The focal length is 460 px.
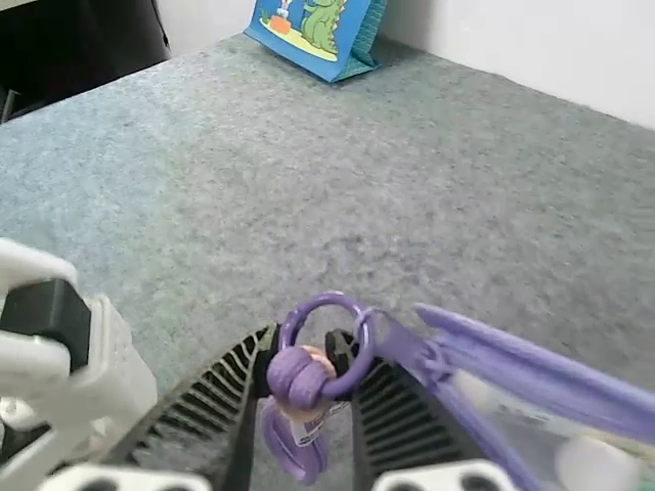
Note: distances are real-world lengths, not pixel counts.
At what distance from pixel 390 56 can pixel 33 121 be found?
44.0 centimetres

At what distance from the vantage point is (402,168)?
420mm

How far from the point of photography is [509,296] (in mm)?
315

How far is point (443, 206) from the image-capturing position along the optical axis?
38.0 cm

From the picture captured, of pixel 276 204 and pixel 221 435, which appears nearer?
pixel 221 435

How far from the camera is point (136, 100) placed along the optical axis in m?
0.568

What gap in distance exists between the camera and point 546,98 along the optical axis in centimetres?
46.9

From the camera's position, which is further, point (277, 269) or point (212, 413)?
point (277, 269)

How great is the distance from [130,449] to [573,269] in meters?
0.318

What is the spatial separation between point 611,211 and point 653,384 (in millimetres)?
142

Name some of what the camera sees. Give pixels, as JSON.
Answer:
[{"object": "zip-pull ring", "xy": [324, 299]}]

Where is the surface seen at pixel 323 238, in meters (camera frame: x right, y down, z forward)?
(0.001, -0.002, 0.371)

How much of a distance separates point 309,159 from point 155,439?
14.99 inches

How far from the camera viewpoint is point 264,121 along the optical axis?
0.502 meters

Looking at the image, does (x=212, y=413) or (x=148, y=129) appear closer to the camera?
(x=212, y=413)

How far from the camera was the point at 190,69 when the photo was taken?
0.612 meters

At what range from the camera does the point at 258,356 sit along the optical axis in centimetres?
11.7

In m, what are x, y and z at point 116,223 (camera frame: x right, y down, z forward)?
(-0.182, -0.015, 0.411)
